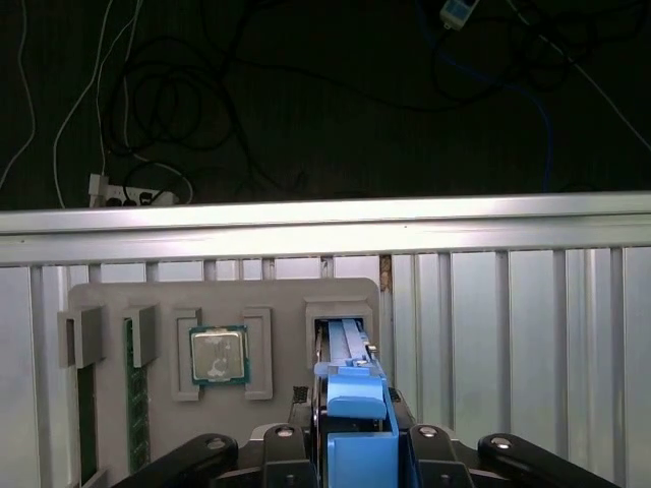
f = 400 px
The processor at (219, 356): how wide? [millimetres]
36mm.
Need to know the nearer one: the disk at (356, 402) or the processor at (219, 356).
The disk.
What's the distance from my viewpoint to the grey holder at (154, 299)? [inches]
10.4in.
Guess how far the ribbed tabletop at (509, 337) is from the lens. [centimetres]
27.6cm.
